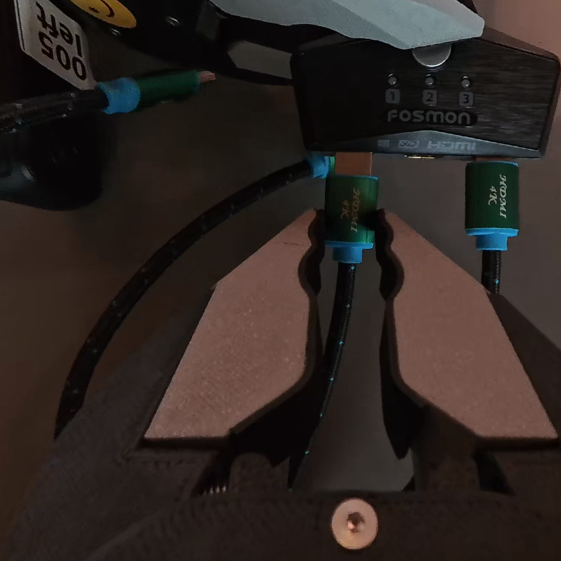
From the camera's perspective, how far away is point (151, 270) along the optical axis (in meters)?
0.18

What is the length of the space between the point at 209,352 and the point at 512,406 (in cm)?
5.8

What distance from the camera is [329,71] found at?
0.440 feet

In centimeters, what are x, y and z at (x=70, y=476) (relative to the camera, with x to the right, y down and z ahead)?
(-3.0, 2.8, 6.7)

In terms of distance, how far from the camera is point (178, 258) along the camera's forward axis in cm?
18.5

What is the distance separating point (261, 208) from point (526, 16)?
0.19 m

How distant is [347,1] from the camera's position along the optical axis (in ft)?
0.38

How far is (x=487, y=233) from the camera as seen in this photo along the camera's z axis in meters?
0.13

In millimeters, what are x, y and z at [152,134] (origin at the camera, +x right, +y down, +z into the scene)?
(-59, -71, 199)

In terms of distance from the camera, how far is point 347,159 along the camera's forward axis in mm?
144

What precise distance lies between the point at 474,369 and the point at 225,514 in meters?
0.05

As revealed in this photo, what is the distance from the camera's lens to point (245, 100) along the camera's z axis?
0.20 meters

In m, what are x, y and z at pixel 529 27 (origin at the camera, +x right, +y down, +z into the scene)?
(0.143, -0.146, 0.194)

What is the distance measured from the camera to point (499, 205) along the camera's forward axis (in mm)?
129

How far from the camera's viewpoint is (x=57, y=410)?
0.18 m
